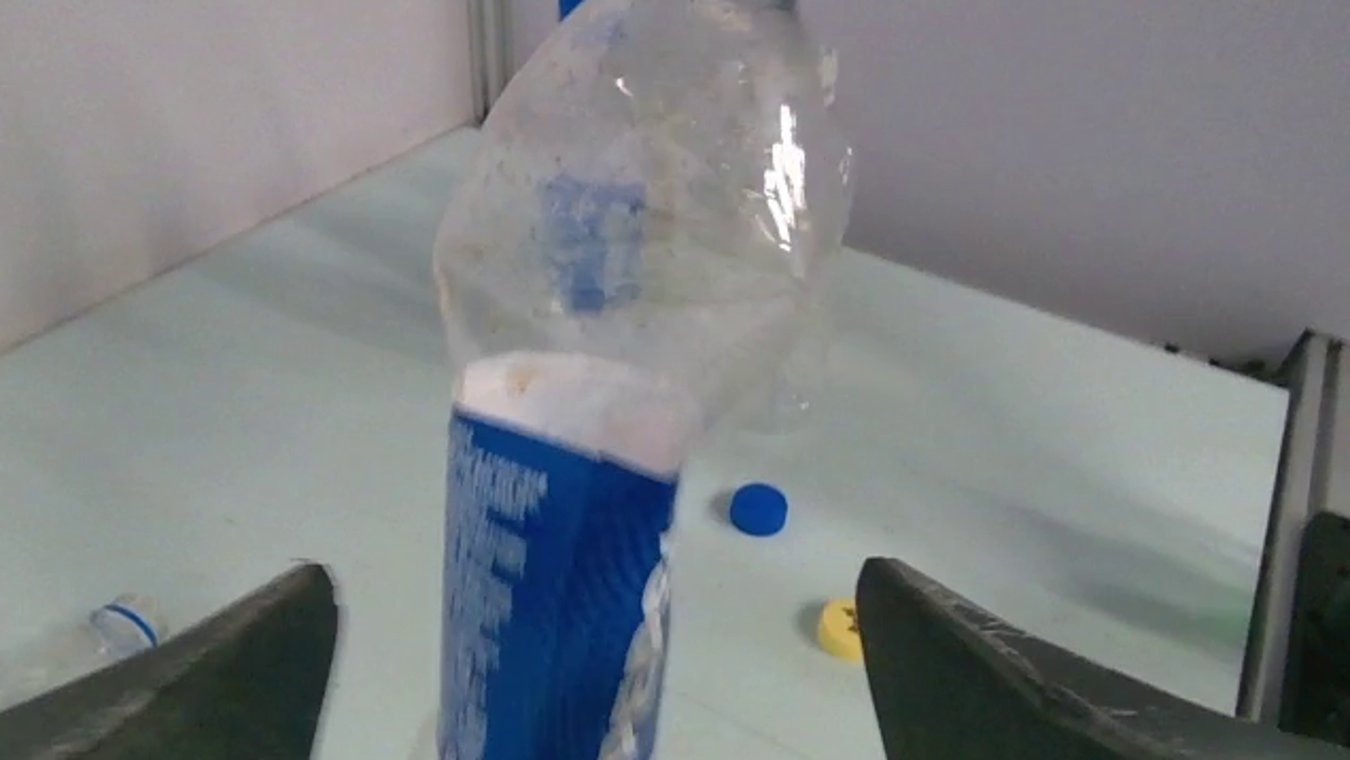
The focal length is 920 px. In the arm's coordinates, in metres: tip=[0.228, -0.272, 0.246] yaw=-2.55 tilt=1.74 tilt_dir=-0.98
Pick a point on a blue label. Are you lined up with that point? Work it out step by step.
Blue label: pixel (555, 627)
Spot straight below the gripper: (594, 579)
Gap right in the picture ~ -0.006 m
Gap up in the picture ~ -0.006 m
Picture right, in the arm's axes = (cos(yaw), sin(yaw)) = (cos(-2.55), sin(-2.55)) = (-0.830, -0.558)
Picture up, in the arm's axes = (-sin(yaw), cos(yaw)) = (0.558, -0.830)
Move = gap right * picture right + gap up * picture up = -0.006 * (-0.830, -0.558) + (-0.006) * (0.558, -0.830) = (0.002, 0.008) m
Target = tip + move = (0.228, -0.272) + (0.002, 0.008) = (0.230, -0.264) m
Length of the move = sqrt(0.002**2 + 0.008**2) = 0.008 m
Lined up (within 0.02 m)? 0.008 < 0.02, so yes
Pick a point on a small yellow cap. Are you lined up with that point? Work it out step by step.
Small yellow cap: pixel (837, 629)
Spot straight below the gripper: (594, 579)
Gap right in the picture ~ 0.116 m
Gap up in the picture ~ 0.171 m (measured in the arm's xy plane; from this camera angle, the point appears below the landing spot)
Picture right, in the arm's axes = (cos(yaw), sin(yaw)) = (cos(-2.55), sin(-2.55)) = (-0.830, -0.558)
Picture up, in the arm's axes = (-sin(yaw), cos(yaw)) = (0.558, -0.830)
Move = gap right * picture right + gap up * picture up = 0.116 * (-0.830, -0.558) + 0.171 * (0.558, -0.830) = (-0.001, -0.207) m
Target = tip + move = (0.228, -0.272) + (-0.001, -0.207) = (0.227, -0.479) m
Length of the move = sqrt((-0.001)**2 + (-0.207)**2) = 0.207 m
Lined up (within 0.02 m)? 0.207 >= 0.02, so no
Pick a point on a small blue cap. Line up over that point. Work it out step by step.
Small blue cap: pixel (756, 506)
Spot straight below the gripper: (594, 579)
Gap right in the picture ~ 0.088 m
Gap up in the picture ~ 0.253 m
Picture right, in the arm's axes = (cos(yaw), sin(yaw)) = (cos(-2.55), sin(-2.55)) = (-0.830, -0.558)
Picture up, in the arm's axes = (-sin(yaw), cos(yaw)) = (0.558, -0.830)
Move = gap right * picture right + gap up * picture up = 0.088 * (-0.830, -0.558) + 0.253 * (0.558, -0.830) = (0.068, -0.259) m
Target = tip + move = (0.228, -0.272) + (0.068, -0.259) = (0.296, -0.531) m
Length of the move = sqrt(0.068**2 + (-0.259)**2) = 0.268 m
Lined up before moving (within 0.02 m)? 0.268 >= 0.02, so no
